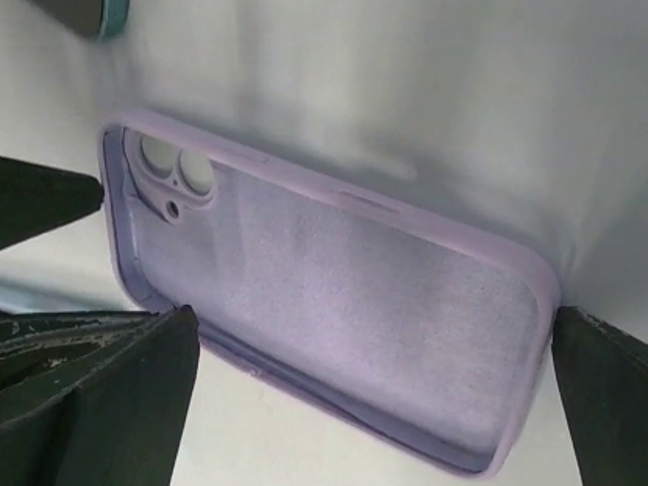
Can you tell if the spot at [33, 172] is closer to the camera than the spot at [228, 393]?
Yes.
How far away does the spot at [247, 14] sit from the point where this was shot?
Roughly 6.6 in.
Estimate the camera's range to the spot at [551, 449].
Looks like 6.5 in.
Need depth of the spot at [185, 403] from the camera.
The camera is 5.6 in from the spot at [185, 403].
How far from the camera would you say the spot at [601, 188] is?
Its depth is about 5.1 in.
